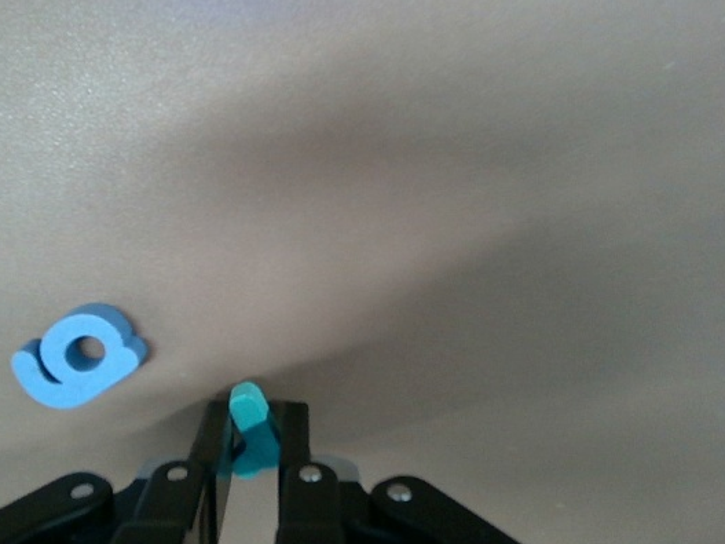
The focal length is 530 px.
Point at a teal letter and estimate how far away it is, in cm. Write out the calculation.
Location: (248, 413)
Endpoints: (251, 381), (256, 473)
Apparent size = sqrt((256 - 251)^2 + (473 - 381)^2) = 92 px
True size: about 2.6 cm
Distance = focal length * true size / apparent size = 530 * 2.6 / 92 = 15.0 cm
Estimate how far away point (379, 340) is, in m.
0.160
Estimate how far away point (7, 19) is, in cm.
13.8
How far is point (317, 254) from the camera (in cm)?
15.4
